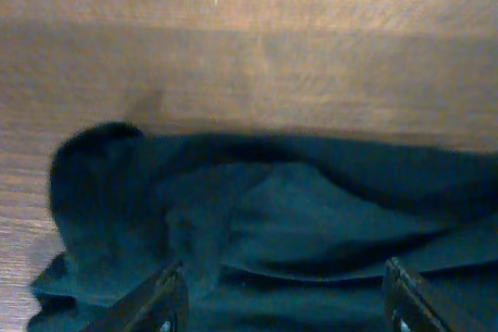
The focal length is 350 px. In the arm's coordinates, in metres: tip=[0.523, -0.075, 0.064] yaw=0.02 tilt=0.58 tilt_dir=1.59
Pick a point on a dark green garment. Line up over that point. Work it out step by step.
Dark green garment: at (283, 212)
Where the gripper would land: (284, 244)
Gap right in the picture ~ -0.001 m
Gap up in the picture ~ 0.014 m
Picture right, in the arm's axes = (cos(yaw), sin(yaw)) = (cos(0.02), sin(0.02)) = (1.000, 0.020)
Picture up, in the arm's axes = (-sin(yaw), cos(yaw)) = (-0.020, 1.000)
Move = gap right * picture right + gap up * picture up = -0.001 * (1.000, 0.020) + 0.014 * (-0.020, 1.000) = (-0.001, 0.014) m
Target = tip + move = (0.523, -0.075) + (-0.001, 0.014) = (0.522, -0.061) m
Distance to move = sqrt((-0.001)**2 + 0.014**2) = 0.014 m
Lined up before the move (within 0.02 m)? 0.014 < 0.02, so yes
